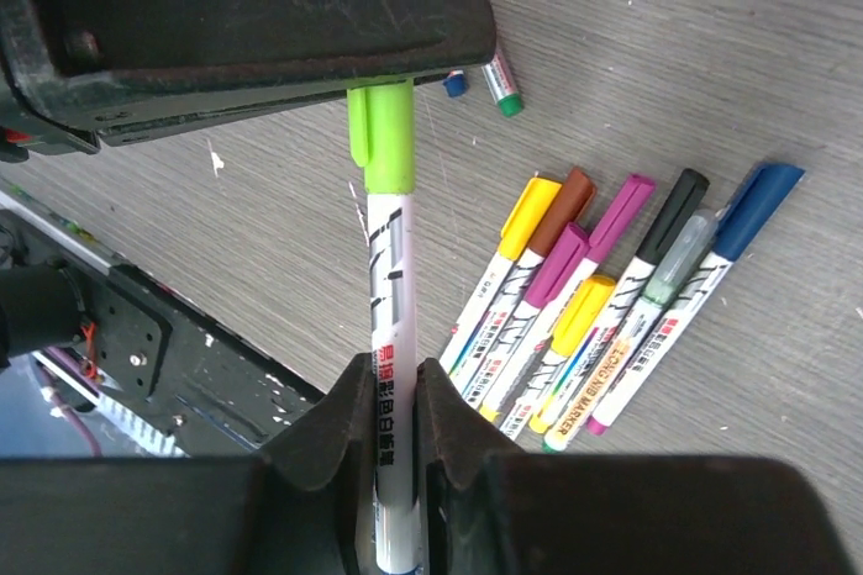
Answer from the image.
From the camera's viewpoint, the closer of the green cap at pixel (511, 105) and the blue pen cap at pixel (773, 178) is the blue pen cap.
